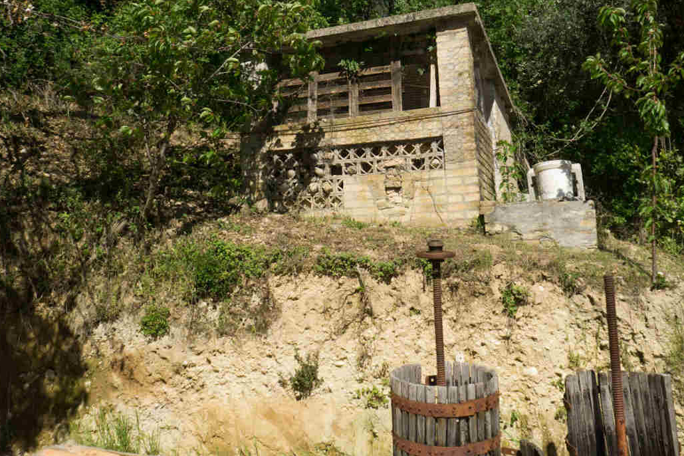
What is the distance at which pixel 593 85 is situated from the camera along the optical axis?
13.7 metres

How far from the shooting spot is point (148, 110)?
7.61 metres

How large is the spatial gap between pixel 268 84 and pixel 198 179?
1.90 meters

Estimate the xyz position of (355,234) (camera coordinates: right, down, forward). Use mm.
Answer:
(163, 51, 7898)

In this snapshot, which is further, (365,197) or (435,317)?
(365,197)

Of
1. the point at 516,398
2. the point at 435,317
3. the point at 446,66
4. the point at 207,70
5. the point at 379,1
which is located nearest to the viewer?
the point at 435,317

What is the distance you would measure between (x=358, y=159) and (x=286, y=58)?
2.04m

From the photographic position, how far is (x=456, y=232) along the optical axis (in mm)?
8632

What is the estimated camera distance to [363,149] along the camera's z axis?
9.50m

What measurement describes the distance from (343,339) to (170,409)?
2045 mm

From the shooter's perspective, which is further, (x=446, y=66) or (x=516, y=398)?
(x=446, y=66)

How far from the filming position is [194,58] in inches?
294

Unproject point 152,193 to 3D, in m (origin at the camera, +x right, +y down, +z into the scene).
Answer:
(-2.52, -0.47, 7.64)

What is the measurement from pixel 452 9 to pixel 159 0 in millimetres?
4570

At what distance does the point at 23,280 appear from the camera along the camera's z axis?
6587mm

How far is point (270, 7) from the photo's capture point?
764 cm

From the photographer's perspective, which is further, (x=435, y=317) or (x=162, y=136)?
(x=162, y=136)

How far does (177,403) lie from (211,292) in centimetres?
123

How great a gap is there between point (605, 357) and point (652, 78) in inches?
132

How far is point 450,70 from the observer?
29.9 ft

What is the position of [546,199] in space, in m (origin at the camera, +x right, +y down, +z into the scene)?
(3.00, -0.47, 8.96)

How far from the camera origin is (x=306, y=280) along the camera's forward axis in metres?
6.98

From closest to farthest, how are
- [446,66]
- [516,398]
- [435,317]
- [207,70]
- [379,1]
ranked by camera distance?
[435,317] → [516,398] → [207,70] → [446,66] → [379,1]
